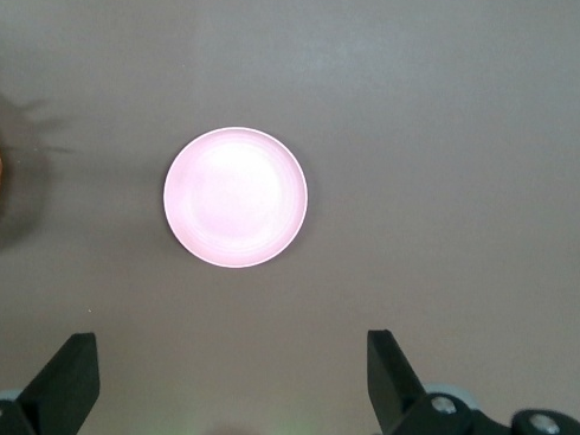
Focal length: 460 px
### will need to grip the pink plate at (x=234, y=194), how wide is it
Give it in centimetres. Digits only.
19.6

